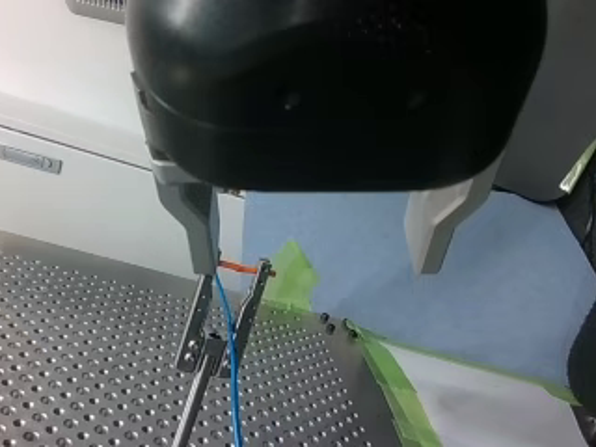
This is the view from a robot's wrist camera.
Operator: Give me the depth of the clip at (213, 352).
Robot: The clip at (213, 352) sits 10.8 in from the camera.
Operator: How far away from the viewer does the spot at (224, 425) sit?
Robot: The estimated depth of the spot at (224, 425) from the camera is 16.6 in.
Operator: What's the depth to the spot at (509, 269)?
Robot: The camera sees the spot at (509, 269) at a depth of 41.0 in.
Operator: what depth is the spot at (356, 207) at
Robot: The distance between the lens and the spot at (356, 207) is 43.1 in.
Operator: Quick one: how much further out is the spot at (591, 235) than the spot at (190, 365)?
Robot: The spot at (591, 235) is more remote from the camera than the spot at (190, 365) by 32.8 in.
